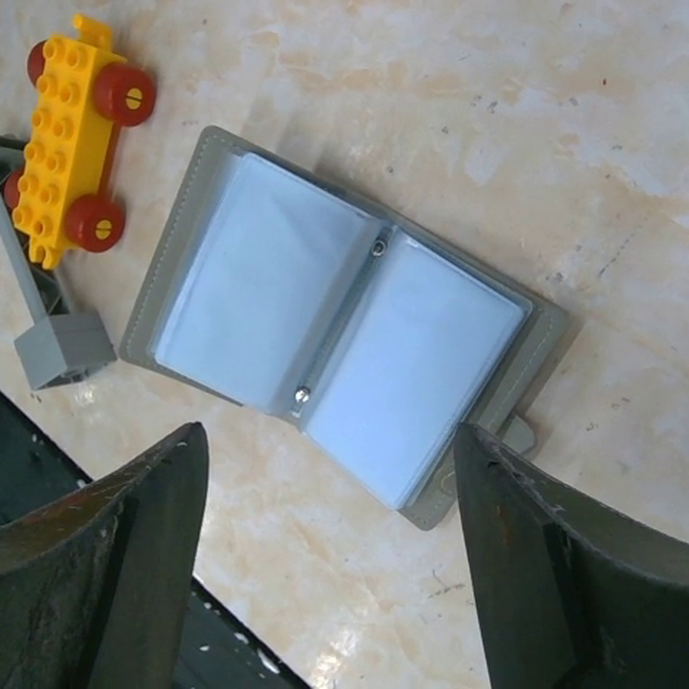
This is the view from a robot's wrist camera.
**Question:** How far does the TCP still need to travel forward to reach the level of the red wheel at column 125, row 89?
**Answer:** About 19.4 cm.

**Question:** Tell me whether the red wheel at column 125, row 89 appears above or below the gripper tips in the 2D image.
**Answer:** Above.

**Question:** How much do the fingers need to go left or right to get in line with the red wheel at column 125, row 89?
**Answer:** 9.8 cm to the left.

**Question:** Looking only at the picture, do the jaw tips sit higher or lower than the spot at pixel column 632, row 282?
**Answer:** Lower.

